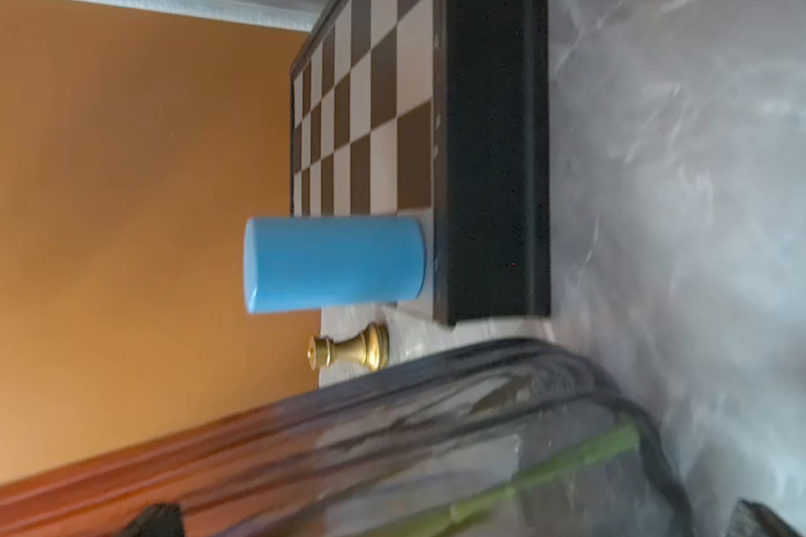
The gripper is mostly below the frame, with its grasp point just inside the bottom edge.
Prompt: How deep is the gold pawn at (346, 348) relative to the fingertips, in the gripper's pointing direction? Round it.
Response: 21 cm

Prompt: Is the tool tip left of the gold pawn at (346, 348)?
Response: no

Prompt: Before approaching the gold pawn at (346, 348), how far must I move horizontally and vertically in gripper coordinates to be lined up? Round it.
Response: left by 7 cm and down by 14 cm

